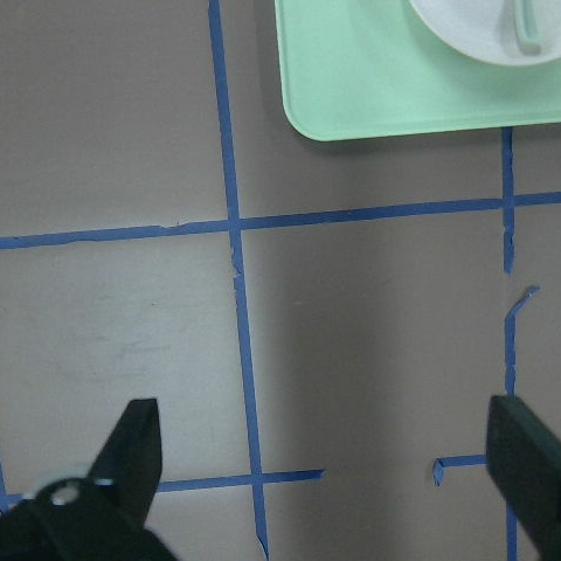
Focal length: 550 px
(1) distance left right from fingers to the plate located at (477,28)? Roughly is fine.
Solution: 0.14m to the right
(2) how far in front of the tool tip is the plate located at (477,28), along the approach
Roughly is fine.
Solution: 0.33m
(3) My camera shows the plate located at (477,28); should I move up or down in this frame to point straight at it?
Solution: Up
